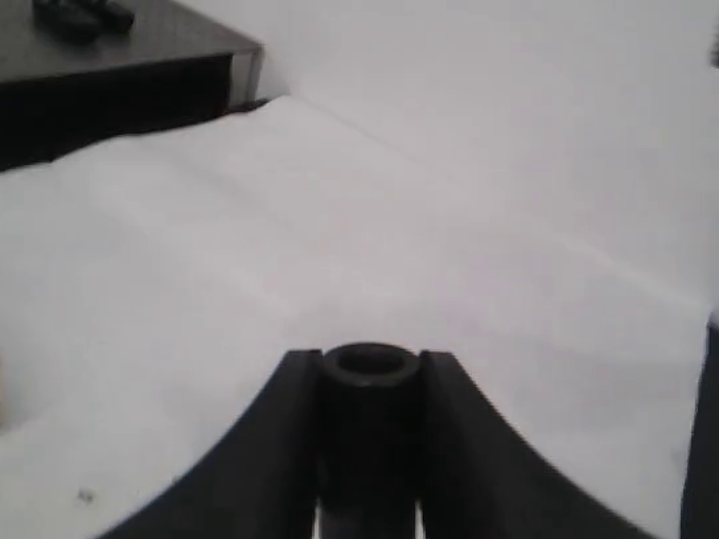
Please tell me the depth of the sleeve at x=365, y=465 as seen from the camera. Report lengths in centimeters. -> It's roughly 10.6 centimeters from the lens.
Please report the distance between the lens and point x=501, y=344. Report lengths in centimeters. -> Looks like 55.4 centimeters.
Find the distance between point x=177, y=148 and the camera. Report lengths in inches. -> Looks like 26.7 inches.
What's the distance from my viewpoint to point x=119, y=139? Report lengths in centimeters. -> Close to 66.5 centimeters.
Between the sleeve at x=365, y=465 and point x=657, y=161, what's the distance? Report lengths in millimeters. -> About 586 millimeters.
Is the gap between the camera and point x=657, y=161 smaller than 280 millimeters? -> No.
